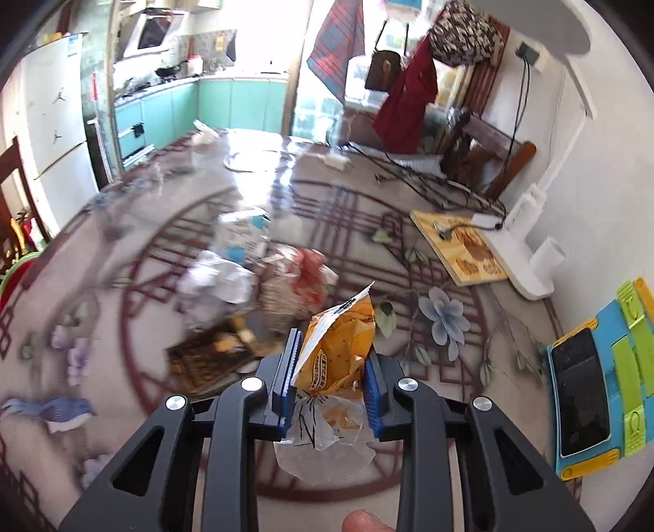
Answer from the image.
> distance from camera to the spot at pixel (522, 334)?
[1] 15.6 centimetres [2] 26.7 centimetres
2
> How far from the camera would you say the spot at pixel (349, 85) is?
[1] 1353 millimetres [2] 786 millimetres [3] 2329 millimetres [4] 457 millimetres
2
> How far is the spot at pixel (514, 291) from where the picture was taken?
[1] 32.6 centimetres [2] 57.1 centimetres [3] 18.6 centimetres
1
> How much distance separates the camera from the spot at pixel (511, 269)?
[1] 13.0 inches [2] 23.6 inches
1
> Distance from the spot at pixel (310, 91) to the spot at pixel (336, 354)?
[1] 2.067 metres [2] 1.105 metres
2
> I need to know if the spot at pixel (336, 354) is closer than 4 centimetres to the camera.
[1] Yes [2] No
2
